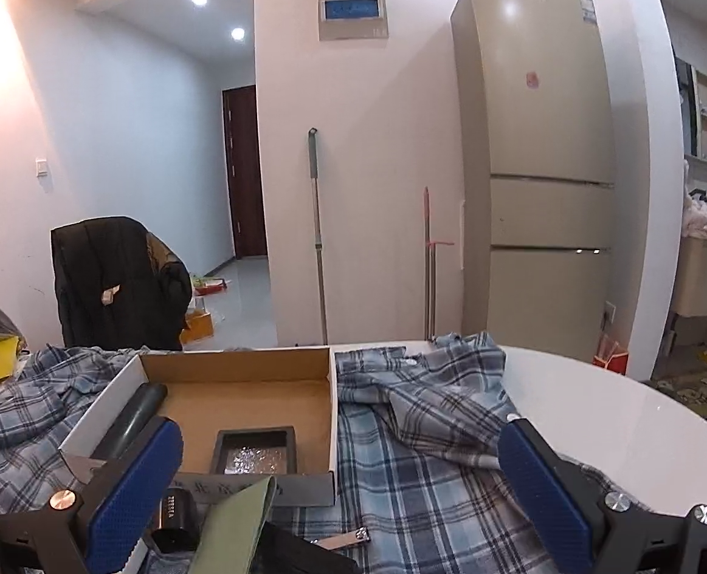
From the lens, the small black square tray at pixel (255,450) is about 290 mm away.
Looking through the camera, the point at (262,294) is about 3195 mm away.
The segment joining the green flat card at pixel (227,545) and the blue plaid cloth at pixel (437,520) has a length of 146 mm.
